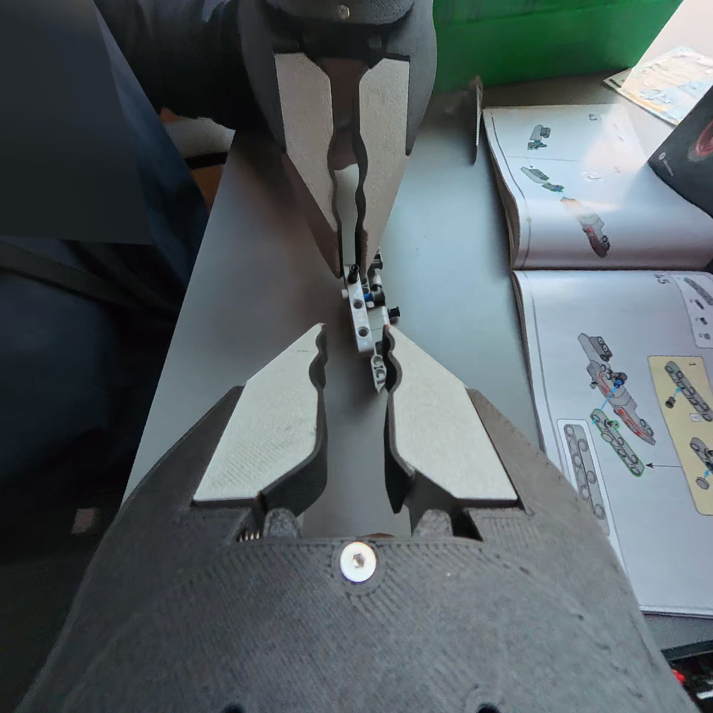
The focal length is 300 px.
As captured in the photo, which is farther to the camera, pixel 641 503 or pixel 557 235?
pixel 557 235

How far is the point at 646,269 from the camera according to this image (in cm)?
21.0

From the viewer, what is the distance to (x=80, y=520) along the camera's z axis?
0.24m

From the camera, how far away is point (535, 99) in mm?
291

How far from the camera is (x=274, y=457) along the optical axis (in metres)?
0.07

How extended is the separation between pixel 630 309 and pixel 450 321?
11.4 centimetres

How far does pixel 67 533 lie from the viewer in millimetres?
237

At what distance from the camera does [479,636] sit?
0.04 m

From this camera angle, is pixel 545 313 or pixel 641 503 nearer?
pixel 641 503

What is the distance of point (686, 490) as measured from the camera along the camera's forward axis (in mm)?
158

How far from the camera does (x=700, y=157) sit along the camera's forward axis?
0.678 feet

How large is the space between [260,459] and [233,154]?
321 mm

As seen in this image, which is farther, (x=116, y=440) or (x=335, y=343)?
(x=116, y=440)

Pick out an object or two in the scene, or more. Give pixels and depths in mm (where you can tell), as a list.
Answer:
- black carton (686, 154): 216 mm
- leaflet (663, 81): 290 mm
- open instruction booklet (602, 521)

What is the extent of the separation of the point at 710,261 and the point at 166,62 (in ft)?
1.53

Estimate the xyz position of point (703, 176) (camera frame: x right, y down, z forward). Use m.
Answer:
(0.239, -0.124, 0.206)

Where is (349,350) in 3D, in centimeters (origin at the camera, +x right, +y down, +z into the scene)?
(-0.5, -0.4, 20.1)

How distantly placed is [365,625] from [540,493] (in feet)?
0.15
